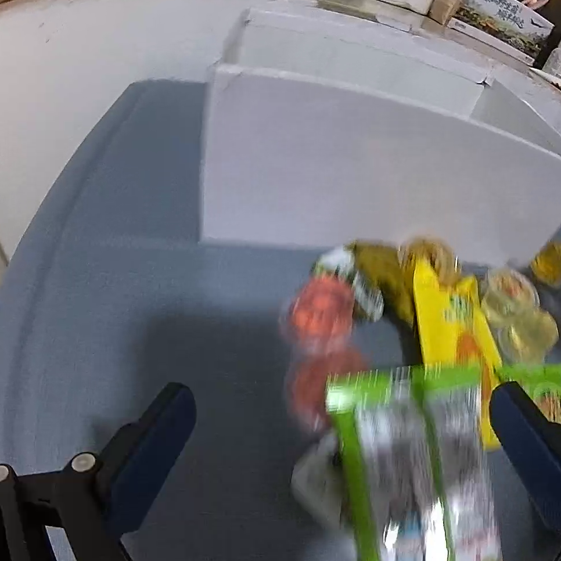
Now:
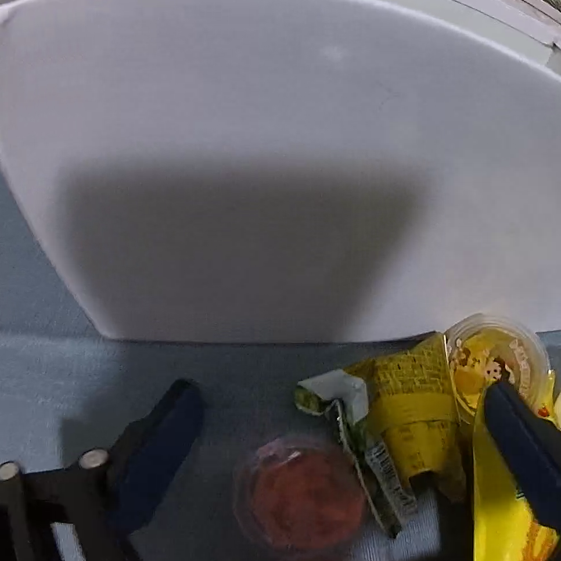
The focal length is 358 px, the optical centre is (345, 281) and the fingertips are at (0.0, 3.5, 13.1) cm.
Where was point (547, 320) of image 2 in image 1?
[469, 249]
